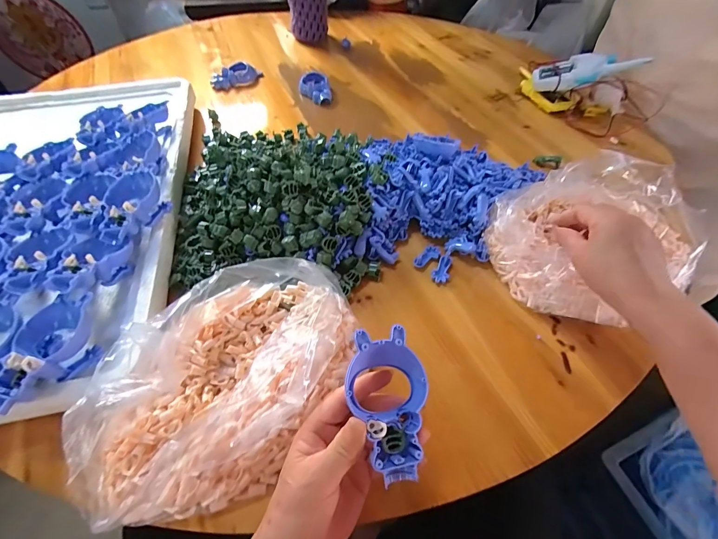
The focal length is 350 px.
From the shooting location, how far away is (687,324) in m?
0.257

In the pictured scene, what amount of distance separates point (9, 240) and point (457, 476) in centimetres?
51.0

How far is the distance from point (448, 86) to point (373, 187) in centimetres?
41.7

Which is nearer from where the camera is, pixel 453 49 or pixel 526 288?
pixel 526 288

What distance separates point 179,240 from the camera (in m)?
0.430

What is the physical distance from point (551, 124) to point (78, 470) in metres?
0.764

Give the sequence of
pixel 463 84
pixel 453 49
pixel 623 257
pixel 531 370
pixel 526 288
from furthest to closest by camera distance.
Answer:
pixel 453 49 > pixel 463 84 > pixel 526 288 > pixel 531 370 > pixel 623 257

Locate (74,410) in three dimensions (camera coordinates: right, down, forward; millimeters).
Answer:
(-207, 102, 253)

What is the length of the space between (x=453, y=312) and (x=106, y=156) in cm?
47.4

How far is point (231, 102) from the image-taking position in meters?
0.676

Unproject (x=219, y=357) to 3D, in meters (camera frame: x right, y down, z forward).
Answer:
(-0.135, 0.085, 0.338)

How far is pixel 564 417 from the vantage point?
0.315 m

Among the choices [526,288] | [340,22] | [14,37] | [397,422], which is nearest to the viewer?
[397,422]

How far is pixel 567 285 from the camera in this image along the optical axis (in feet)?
1.174

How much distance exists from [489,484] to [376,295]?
0.662ft

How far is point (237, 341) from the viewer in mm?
350

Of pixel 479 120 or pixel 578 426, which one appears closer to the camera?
pixel 578 426

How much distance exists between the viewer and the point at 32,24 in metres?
1.303

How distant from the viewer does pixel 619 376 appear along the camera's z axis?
0.334 m

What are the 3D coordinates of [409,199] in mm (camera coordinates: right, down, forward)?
(63, -88, 435)

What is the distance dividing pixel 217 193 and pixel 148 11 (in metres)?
1.669

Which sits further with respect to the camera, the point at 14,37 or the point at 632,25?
the point at 14,37

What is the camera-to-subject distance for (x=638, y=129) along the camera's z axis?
0.588 metres
